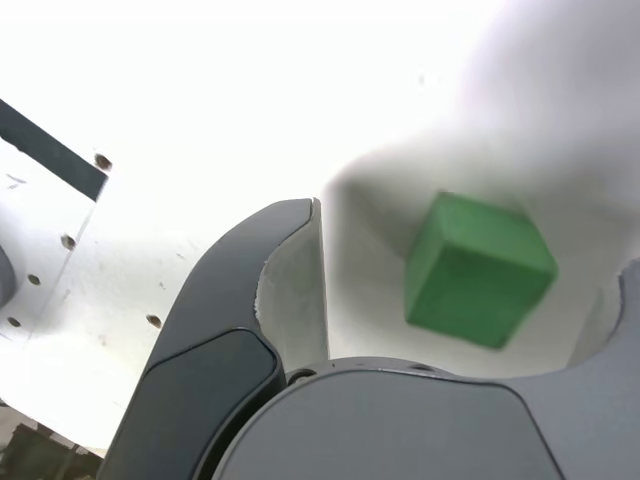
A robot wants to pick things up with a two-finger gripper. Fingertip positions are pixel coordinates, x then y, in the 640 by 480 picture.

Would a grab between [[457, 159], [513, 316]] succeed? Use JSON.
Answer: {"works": true}

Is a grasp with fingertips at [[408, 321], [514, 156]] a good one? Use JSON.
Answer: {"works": true}

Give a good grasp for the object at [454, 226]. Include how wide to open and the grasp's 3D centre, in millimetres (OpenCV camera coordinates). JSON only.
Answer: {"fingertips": [[377, 269], [570, 220]], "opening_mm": 75, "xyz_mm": [60, 3, 157]}

